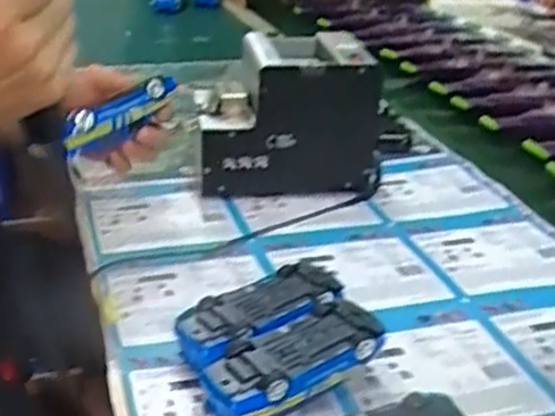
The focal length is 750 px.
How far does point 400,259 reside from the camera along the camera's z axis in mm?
706

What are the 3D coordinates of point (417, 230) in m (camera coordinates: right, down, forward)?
(0.141, 0.022, 0.764)

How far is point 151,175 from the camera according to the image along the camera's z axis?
84.0cm

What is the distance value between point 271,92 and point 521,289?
303 millimetres

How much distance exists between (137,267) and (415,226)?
28.8 cm

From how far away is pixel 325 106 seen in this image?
0.777 m

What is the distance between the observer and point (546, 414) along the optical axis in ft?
1.741

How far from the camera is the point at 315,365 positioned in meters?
0.501

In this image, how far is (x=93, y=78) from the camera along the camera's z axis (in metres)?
0.778

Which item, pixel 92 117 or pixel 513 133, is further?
pixel 513 133

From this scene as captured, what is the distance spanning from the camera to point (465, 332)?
0.611 metres

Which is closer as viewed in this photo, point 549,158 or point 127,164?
point 127,164

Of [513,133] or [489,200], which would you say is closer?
[489,200]

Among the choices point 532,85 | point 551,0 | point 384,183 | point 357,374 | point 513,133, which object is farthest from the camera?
point 551,0

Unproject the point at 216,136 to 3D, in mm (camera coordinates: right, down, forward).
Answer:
(-63, -74, 776)

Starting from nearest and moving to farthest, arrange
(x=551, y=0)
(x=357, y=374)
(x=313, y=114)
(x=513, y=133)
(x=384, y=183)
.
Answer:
(x=357, y=374) < (x=313, y=114) < (x=384, y=183) < (x=513, y=133) < (x=551, y=0)

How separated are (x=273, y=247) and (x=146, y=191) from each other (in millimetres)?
181

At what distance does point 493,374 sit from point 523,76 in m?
0.784

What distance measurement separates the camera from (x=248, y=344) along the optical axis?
1.683 feet

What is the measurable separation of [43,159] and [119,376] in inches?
69.89

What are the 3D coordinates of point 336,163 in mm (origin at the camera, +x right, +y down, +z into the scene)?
(63, -48, 813)

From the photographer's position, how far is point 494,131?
1020 millimetres

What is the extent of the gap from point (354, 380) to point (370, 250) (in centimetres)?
19.9
